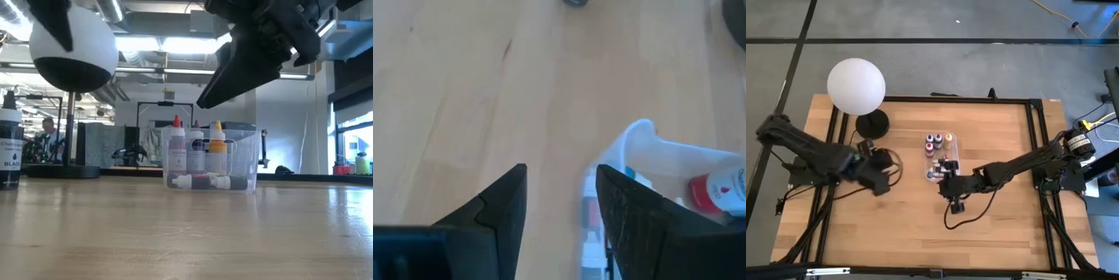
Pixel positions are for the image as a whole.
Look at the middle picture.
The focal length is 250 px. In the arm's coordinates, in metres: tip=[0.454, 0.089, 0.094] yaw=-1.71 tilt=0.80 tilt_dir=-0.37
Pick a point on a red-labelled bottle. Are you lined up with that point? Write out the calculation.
Red-labelled bottle: pixel (739, 187)
Going straight down, the gripper lands at: (522, 213)
Error right in the image ≈ 0.160 m
Error up in the image ≈ 0.017 m
Image right, in the arm's axes = (cos(yaw), sin(yaw)) = (cos(-1.71), sin(-1.71)) = (-0.139, -0.990)
Image up, in the arm's axes = (-sin(yaw), cos(yaw)) = (0.990, -0.139)
Move = error right × image right + error up × image up = 0.160 × (-0.139, -0.990) + 0.017 × (0.990, -0.139) = (-0.005, -0.161) m
Target = tip + move = (0.454, 0.089) + (-0.005, -0.161) = (0.449, -0.072) m
Distance to move = √((-0.005)² + (-0.161)²) = 0.161 m
Lined up (within 0.02 m)? 0.161 ≥ 0.02, so no
